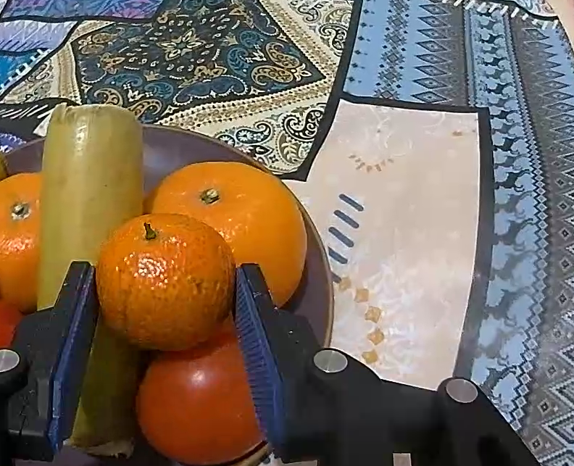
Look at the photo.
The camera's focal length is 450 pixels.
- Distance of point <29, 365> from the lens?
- roughly 72 millimetres
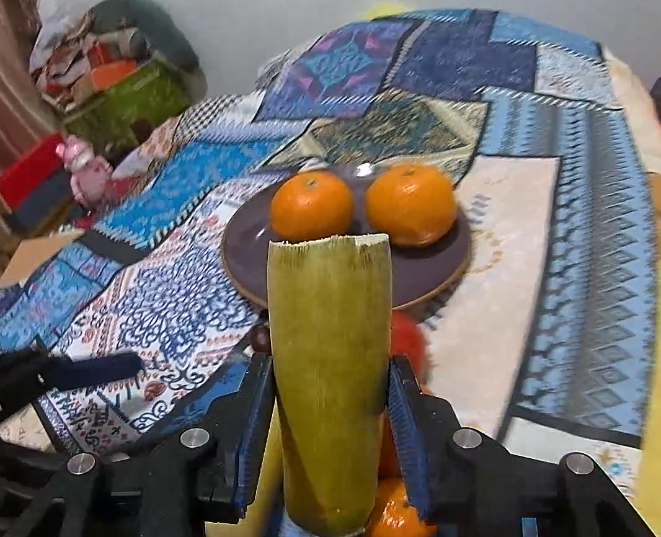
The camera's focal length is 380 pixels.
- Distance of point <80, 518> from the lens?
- roughly 48 millimetres
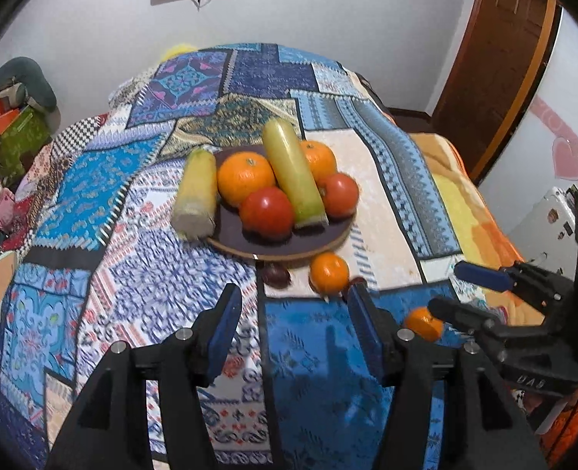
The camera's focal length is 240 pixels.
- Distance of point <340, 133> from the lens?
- roughly 375 millimetres
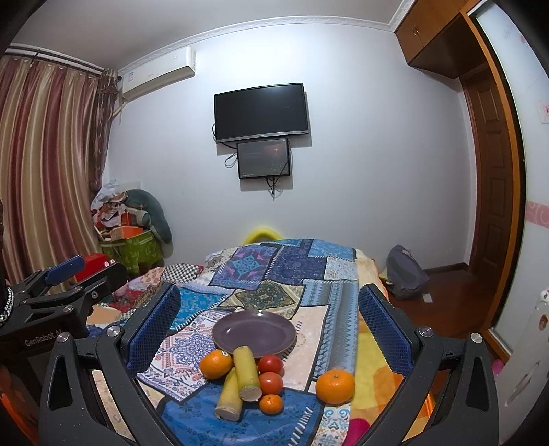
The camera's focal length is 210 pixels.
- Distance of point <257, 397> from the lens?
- roughly 252 millimetres
